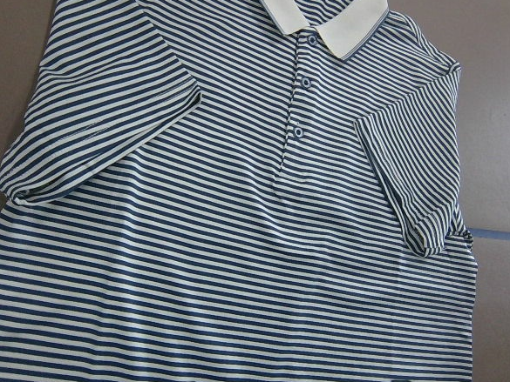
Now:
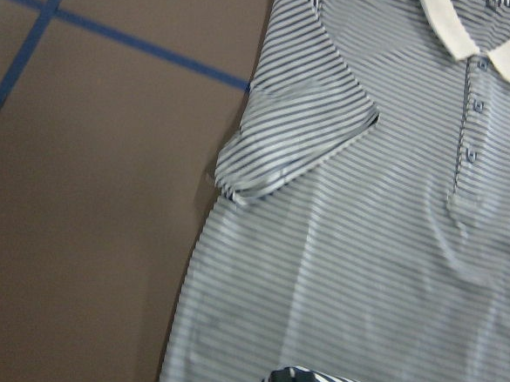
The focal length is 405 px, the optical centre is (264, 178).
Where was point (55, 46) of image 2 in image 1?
out of view
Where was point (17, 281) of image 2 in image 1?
out of view
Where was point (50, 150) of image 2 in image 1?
out of view
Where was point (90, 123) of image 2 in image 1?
out of view
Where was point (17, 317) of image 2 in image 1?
out of view
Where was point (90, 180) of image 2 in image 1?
out of view
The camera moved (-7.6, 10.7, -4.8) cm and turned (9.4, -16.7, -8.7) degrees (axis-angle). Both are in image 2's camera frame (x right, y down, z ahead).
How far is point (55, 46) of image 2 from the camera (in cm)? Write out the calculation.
In image 1: out of view, so can't triangulate
Depth by eye ≈ 33.2 cm
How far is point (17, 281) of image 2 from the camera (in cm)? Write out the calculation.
In image 1: out of view, so can't triangulate
Depth by eye ≈ 28.1 cm
